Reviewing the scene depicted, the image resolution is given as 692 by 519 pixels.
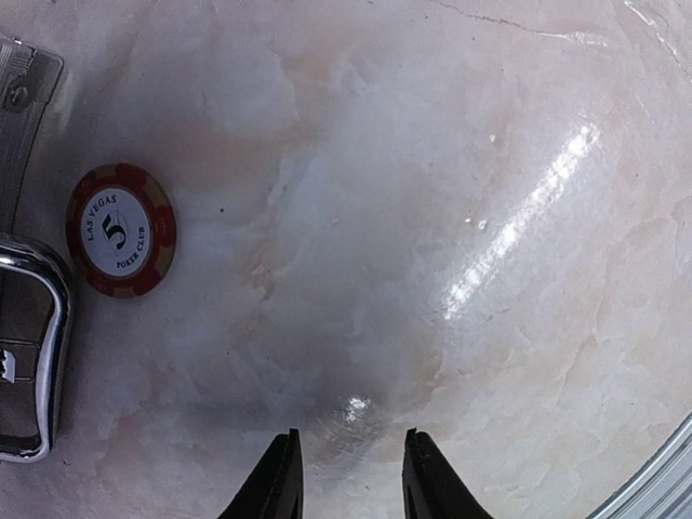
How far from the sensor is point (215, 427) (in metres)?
0.112

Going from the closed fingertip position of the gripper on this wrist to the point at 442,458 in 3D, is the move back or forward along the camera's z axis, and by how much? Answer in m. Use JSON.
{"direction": "back", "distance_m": 0.018}

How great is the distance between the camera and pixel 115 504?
0.126m

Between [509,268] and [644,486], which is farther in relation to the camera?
[644,486]

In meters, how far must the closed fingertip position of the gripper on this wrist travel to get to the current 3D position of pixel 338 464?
0.027

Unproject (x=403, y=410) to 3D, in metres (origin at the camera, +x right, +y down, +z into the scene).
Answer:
(0.017, 0.046, 0.109)

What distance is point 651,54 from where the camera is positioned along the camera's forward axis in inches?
3.28

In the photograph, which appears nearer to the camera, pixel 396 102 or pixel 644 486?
pixel 396 102

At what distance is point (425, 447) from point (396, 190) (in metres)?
0.063

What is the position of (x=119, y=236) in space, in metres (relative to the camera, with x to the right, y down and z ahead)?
(-0.065, -0.007, 0.096)

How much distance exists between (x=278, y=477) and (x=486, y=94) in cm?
10.5

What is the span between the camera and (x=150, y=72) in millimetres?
88

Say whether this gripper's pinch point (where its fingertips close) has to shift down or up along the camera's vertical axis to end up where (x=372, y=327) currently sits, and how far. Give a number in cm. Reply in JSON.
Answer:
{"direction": "up", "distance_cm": 3.2}

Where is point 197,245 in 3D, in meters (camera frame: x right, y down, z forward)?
(-0.041, -0.004, 0.099)

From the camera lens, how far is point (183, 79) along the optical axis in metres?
0.089

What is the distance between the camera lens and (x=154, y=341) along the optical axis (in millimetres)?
106

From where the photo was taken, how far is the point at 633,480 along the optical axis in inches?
4.71

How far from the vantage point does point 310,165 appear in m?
0.094

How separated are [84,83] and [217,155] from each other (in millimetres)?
53

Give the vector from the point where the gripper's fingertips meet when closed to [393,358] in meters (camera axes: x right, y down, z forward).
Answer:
(0.012, -0.023, 0.011)

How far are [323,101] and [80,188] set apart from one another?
0.076 m

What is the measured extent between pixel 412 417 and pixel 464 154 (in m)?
0.078

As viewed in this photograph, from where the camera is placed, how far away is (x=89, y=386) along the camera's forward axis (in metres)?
0.111

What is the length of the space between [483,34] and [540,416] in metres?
0.119

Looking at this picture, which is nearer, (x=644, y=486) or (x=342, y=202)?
(x=342, y=202)
